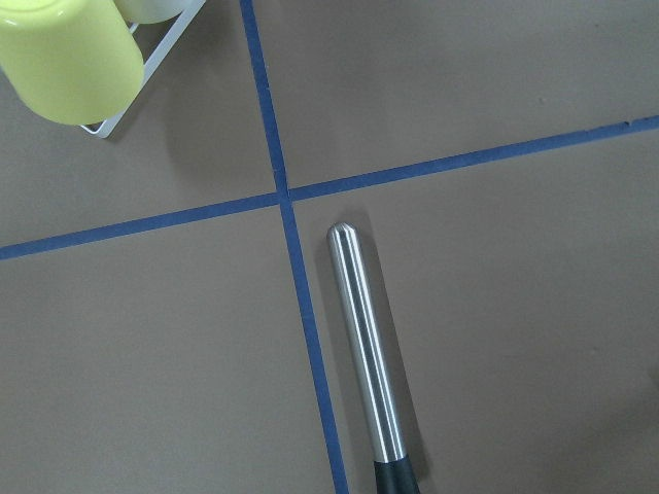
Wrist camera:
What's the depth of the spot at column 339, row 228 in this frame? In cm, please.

35.4 centimeters

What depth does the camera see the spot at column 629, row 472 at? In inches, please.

13.8 inches

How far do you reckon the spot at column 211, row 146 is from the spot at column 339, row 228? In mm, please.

117 millimeters

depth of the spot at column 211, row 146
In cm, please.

36.7 centimeters

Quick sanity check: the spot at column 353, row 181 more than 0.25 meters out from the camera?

yes

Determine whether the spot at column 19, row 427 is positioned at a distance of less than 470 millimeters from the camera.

yes

